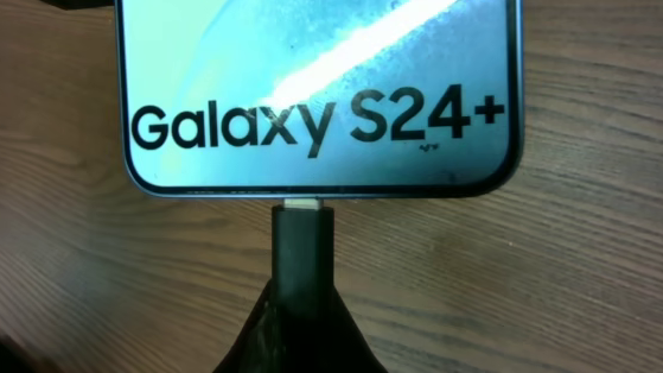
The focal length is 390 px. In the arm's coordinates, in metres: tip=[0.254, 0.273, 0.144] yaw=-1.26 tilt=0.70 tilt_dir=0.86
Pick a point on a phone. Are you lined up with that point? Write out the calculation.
Phone: pixel (320, 58)
Where the gripper would land, going straight down: (412, 251)
Offset right in the image ≈ 0.016 m (measured in the arm's xy plane; from this camera angle, the point appears left of the landing spot)
Offset up in the image ≈ 0.046 m
Image right, in the arm's axes = (cos(yaw), sin(yaw)) = (cos(-1.26), sin(-1.26)) = (0.306, -0.952)
Image up, in the arm's axes = (-sin(yaw), cos(yaw)) = (0.952, 0.306)
Move = offset right · image right + offset up · image up = 0.016 · (0.306, -0.952) + 0.046 · (0.952, 0.306) = (0.049, -0.001) m
New position = tip + move = (0.254, 0.273) + (0.049, -0.001) = (0.303, 0.272) m
Length of the move = √(0.049² + (-0.001)²) = 0.049 m
Lined up (within 0.02 m)? 0.049 ≥ 0.02, so no
